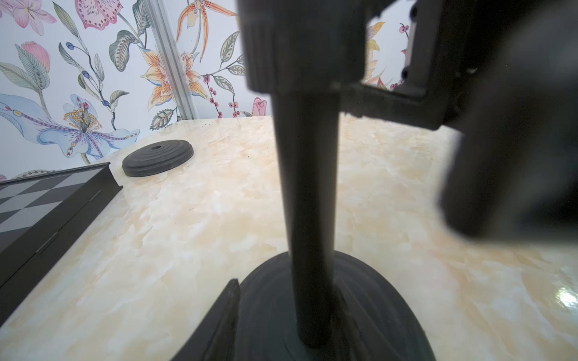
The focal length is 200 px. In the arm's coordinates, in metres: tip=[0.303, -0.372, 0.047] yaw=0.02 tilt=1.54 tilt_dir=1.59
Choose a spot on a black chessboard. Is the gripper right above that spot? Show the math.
Black chessboard: at (51, 205)
Where the gripper would land: (295, 341)
Gap right in the image ~ -0.232 m
Gap up in the image ~ 0.102 m
Image right, in the arm's axes = (cos(yaw), sin(yaw)) = (cos(0.02), sin(0.02)) = (1.000, 0.020)
Image up, in the arm's axes = (-sin(yaw), cos(yaw)) = (-0.020, 1.000)
Move = gap right * image right + gap up * image up = -0.232 * (1.000, 0.020) + 0.102 * (-0.020, 1.000) = (-0.234, 0.097) m
Target = tip + move = (0.303, -0.372) + (-0.234, 0.097) = (0.069, -0.275) m
Distance to move = sqrt((-0.234)**2 + 0.097**2) = 0.253 m
Lined up (within 0.02 m)? 0.253 >= 0.02, so no
